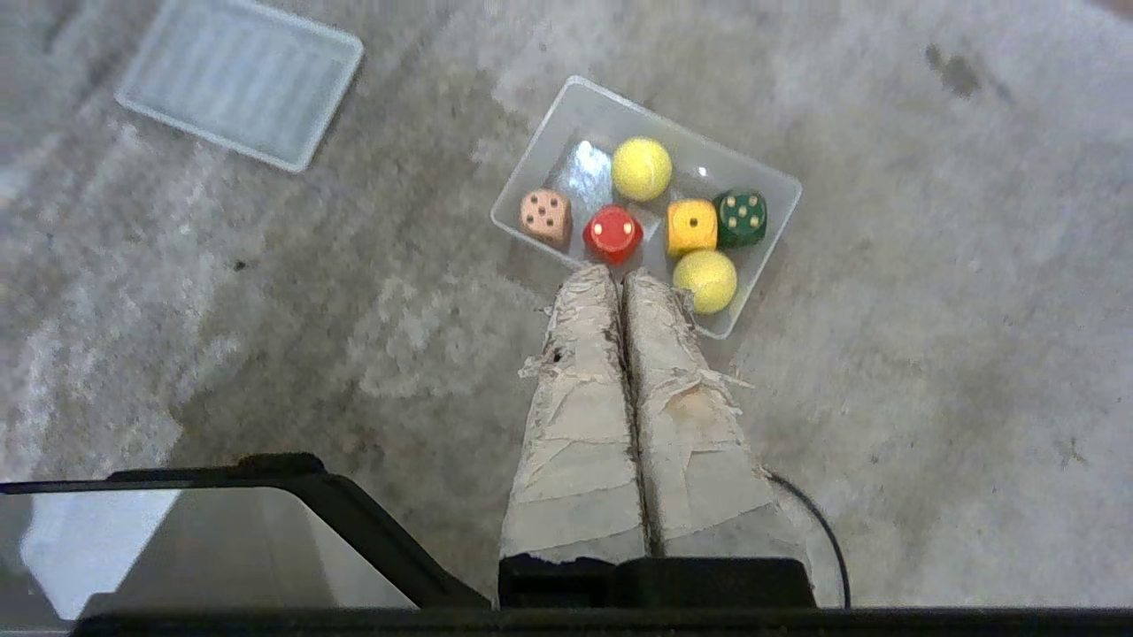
Question: how wide the ball at (x=643, y=165) is? Tell me briefly.
Answer: Around 0.063 m, I'd say.

Question: How wide is the green die at (x=741, y=204) from the gripper's point of view? Tell me briefly.
Answer: roughly 0.049 m

Question: I'd like the distance from the camera to the ball at (x=643, y=165). Tell me briefly.
Answer: It's about 0.588 m away.

Question: I'm about to grab the yellow die at (x=690, y=211). How wide is it? Tell me briefly.
Answer: roughly 0.049 m

Question: Tell me how far into the scene the yellow die at (x=690, y=211) sits, measured from the camera. Tell me briefly.
Answer: Its depth is about 0.583 m.

